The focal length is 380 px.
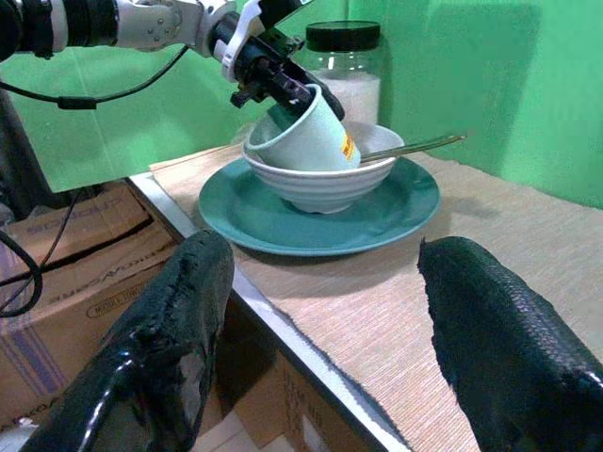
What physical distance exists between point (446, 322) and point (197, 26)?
35.2 centimetres

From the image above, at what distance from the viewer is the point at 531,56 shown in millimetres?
378

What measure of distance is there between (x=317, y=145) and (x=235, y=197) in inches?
4.72

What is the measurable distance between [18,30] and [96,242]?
467mm

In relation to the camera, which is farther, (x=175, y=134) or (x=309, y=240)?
(x=175, y=134)

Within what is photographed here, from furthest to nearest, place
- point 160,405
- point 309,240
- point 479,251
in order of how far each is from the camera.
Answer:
1. point 309,240
2. point 479,251
3. point 160,405

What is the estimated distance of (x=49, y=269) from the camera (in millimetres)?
627

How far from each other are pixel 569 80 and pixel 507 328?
398mm

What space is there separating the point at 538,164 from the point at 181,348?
1.468ft

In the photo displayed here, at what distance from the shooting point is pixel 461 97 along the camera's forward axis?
45.4cm

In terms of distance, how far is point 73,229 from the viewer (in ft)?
2.333

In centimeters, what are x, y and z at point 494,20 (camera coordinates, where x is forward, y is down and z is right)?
(39.8, -21.1, 20.4)

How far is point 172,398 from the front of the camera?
6.2cm

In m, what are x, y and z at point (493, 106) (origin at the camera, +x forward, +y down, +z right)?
(0.425, -0.129, 0.217)

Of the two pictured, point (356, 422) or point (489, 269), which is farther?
point (356, 422)

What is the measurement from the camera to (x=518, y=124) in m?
0.408

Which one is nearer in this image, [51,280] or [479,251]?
[479,251]

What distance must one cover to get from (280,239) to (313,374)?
13.2 cm

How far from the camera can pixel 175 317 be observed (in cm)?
6.5

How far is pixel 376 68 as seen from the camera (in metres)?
0.500

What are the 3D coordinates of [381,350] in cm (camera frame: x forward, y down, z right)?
(24.1, 8.2, 5.1)

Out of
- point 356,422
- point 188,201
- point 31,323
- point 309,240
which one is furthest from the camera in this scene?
point 31,323

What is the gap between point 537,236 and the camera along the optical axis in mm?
337
